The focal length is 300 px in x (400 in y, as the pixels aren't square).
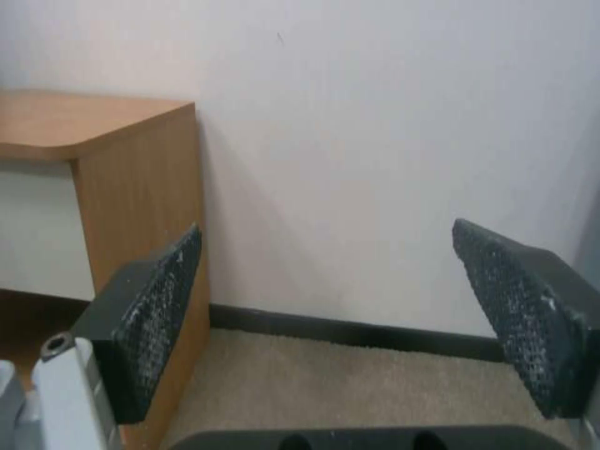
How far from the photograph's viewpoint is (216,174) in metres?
0.708

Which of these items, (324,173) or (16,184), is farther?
(324,173)

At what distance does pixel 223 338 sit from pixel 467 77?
2.349 ft

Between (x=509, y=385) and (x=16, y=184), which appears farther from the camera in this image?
(x=509, y=385)

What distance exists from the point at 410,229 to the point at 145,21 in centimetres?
67.3

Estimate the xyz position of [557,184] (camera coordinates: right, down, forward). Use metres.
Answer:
(0.544, -0.063, 0.636)

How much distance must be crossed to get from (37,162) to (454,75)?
0.680 meters

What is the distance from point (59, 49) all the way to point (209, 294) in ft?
1.778

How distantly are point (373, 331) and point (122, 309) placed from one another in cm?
76.5

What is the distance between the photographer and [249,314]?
801 mm

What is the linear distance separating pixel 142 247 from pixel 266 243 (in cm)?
30.7

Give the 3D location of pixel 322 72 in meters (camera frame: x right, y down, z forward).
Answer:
(0.043, -0.232, 0.618)

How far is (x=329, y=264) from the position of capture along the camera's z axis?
2.446 feet

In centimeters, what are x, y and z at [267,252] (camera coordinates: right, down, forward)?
(-8.2, 5.3, 75.3)

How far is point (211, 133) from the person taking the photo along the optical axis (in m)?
0.683

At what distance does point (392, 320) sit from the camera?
2.547 feet

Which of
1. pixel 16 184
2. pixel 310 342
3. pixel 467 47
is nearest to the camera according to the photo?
pixel 16 184

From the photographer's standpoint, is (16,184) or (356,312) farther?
(356,312)

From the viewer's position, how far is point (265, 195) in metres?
0.709

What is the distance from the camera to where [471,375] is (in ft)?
2.460

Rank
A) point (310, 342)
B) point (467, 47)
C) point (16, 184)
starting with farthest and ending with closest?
1. point (310, 342)
2. point (467, 47)
3. point (16, 184)

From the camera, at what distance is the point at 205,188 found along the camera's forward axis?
72.3cm

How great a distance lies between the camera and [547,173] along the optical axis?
0.631m
